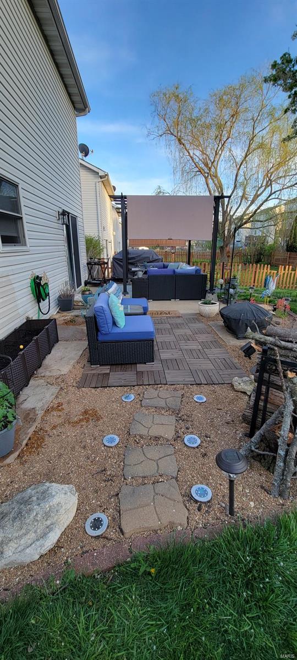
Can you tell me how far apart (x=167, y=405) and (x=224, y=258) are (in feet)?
31.6

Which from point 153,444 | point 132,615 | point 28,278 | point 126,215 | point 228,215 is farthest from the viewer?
point 228,215

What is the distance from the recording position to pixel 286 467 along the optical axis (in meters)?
1.83

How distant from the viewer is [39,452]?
2338 millimetres

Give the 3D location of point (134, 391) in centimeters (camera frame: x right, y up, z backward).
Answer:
(-16, -72, -325)

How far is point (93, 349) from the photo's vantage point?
3787mm

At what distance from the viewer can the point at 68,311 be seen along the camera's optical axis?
679 centimetres

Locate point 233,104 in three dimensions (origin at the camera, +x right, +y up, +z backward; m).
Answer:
(3.34, 8.85, -10.95)

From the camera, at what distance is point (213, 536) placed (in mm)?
1636

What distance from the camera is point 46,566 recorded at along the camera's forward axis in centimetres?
153

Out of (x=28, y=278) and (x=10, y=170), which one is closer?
(x=10, y=170)

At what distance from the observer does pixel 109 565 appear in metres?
1.51

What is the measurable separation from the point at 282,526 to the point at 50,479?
5.16ft

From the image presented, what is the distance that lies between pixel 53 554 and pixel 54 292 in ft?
18.1

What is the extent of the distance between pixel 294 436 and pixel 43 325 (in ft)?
12.5

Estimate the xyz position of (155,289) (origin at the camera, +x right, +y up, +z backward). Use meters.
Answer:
(0.20, 1.17, -7.95)

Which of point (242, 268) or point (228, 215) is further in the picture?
point (228, 215)

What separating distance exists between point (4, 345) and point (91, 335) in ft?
3.64

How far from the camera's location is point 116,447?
7.77ft

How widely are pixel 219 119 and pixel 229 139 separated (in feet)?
2.67

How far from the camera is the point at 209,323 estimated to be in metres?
5.95

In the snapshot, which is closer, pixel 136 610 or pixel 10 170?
pixel 136 610

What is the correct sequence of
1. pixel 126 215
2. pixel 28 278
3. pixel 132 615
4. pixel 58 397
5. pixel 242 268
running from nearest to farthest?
pixel 132 615 → pixel 58 397 → pixel 28 278 → pixel 126 215 → pixel 242 268
